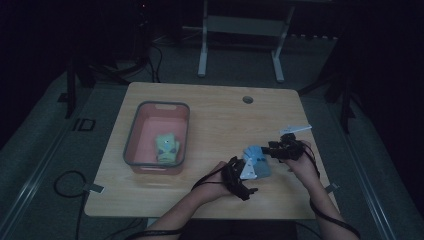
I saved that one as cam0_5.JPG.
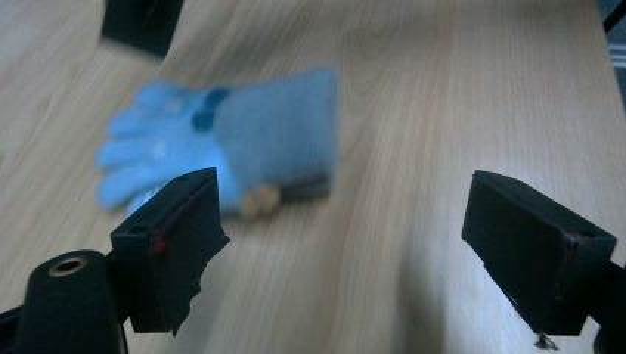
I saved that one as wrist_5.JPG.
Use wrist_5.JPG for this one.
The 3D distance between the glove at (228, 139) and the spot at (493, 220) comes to 113 mm.
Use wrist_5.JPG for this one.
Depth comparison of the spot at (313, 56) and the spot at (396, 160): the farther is the spot at (313, 56).
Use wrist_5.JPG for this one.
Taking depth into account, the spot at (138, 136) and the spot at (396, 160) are 141 mm apart.
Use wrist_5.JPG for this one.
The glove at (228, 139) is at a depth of 150 mm.
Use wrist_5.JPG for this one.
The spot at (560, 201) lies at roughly 134 mm from the camera.
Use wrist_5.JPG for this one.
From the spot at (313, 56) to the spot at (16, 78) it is 237 mm.
